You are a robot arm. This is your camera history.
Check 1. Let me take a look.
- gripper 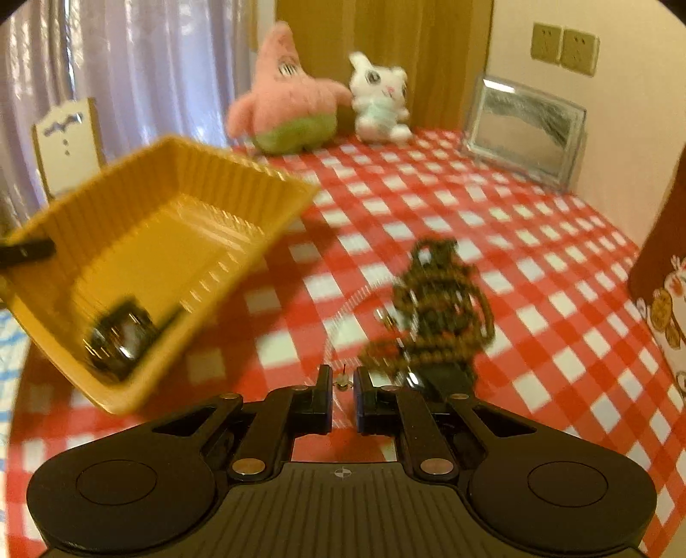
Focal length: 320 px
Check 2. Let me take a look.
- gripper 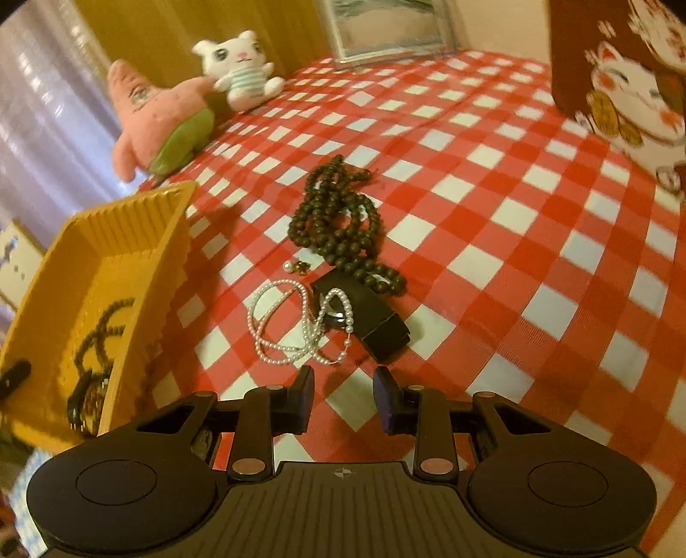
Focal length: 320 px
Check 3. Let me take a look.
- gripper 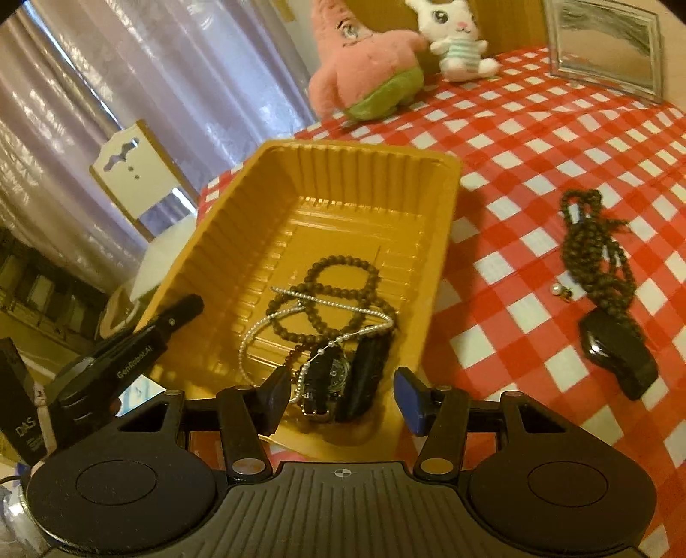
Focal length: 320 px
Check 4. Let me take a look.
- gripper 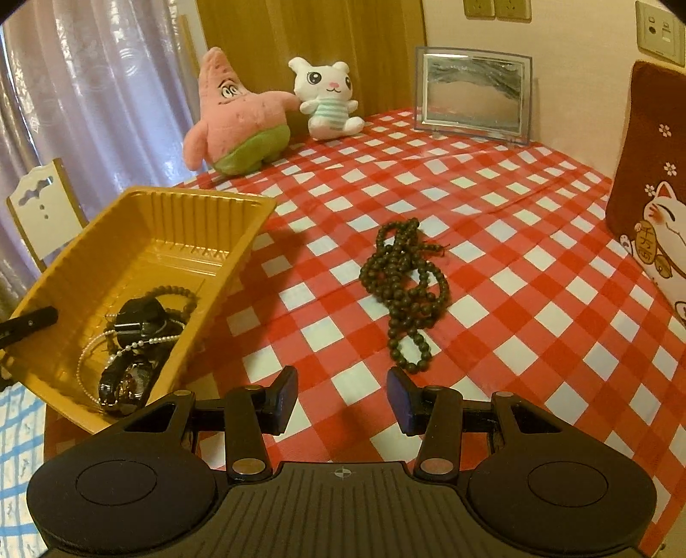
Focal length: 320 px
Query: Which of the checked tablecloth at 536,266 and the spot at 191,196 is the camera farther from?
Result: the spot at 191,196
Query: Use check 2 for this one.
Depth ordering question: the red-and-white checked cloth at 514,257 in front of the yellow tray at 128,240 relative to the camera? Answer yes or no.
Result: yes
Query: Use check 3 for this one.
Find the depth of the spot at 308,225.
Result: approximately 33.7 cm
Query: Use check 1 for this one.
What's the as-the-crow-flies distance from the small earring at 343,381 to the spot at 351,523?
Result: approximately 17.1 cm
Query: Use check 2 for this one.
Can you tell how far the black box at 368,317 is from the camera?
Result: approximately 16.9 cm
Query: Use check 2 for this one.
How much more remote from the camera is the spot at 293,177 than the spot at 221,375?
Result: approximately 10.9 cm
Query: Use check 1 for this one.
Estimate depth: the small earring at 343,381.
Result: approximately 21.2 cm
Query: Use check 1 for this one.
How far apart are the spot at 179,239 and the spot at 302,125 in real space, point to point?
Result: approximately 29.5 cm
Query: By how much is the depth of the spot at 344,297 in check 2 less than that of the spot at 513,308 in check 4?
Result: 6.1 cm
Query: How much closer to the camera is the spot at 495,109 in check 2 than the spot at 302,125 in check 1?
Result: 18.7 cm
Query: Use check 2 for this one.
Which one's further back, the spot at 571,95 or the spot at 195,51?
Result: the spot at 195,51
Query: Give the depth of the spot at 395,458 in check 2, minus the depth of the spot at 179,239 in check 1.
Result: -15.5 cm
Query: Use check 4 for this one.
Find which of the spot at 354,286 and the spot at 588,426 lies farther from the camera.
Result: the spot at 354,286
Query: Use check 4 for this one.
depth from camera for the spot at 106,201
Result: approximately 113.1 cm
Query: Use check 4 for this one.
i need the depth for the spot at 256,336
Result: approximately 26.6 cm
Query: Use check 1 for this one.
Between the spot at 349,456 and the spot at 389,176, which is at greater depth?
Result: the spot at 389,176
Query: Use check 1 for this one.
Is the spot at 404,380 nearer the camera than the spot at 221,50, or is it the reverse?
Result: the spot at 404,380
